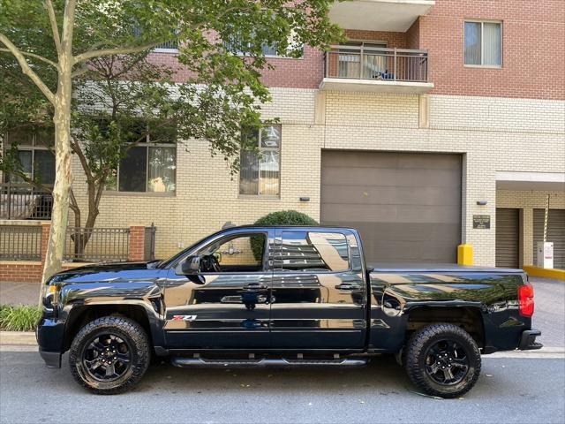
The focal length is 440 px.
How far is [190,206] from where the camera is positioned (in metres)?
12.9

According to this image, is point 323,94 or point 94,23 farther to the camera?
point 323,94

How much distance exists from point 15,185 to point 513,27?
1533 centimetres

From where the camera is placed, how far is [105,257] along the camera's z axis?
11.2 metres

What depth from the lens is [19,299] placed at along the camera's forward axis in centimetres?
877

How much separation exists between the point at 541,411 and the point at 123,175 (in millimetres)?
11897

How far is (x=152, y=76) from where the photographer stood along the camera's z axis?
10.4 meters

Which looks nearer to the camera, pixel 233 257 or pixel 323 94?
pixel 233 257

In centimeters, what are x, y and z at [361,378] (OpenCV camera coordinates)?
(93, 195, 511)

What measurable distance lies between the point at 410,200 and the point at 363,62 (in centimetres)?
447

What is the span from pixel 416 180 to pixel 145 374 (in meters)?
10.7

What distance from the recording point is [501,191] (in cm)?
1619

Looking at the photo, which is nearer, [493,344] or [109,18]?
[493,344]

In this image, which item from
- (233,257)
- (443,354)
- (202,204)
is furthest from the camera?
(202,204)

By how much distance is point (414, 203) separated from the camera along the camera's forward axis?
1362 centimetres

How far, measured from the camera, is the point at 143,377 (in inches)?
195

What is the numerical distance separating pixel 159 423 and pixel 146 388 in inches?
35.1

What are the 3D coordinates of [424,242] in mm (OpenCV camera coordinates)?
(4428, 952, 13625)

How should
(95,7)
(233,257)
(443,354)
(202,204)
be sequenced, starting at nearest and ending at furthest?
(443,354), (233,257), (95,7), (202,204)

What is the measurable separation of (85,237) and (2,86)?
389cm

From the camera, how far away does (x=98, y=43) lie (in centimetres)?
784

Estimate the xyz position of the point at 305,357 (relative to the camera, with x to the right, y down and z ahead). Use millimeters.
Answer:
(242, 1561, 4688)

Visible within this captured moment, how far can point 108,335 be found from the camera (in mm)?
4520
